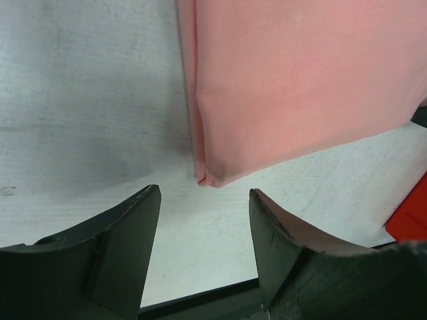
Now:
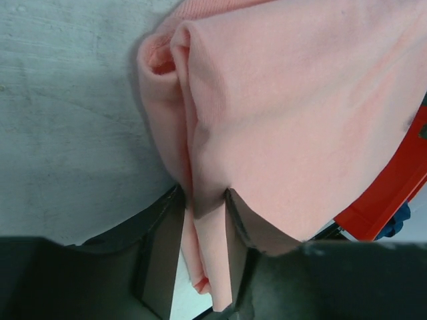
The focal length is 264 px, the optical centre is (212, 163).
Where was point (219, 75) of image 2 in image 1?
out of view
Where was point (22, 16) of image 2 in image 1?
out of view
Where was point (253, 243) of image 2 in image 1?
on the gripper
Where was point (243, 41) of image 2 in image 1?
out of view
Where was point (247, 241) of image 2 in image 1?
on the gripper
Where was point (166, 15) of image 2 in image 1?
out of view
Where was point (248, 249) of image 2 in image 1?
on the gripper
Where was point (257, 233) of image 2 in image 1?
on the gripper
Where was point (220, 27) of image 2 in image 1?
out of view
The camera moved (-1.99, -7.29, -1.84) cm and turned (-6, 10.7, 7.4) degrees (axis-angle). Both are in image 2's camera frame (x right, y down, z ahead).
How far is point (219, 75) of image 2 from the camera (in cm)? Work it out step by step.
Same point in image 1: out of view, so can't triangulate
Depth by eye ≈ 9.0 cm
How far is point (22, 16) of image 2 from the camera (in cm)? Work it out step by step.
Same point in image 1: out of view, so can't triangulate
Depth by eye ≈ 6.8 cm
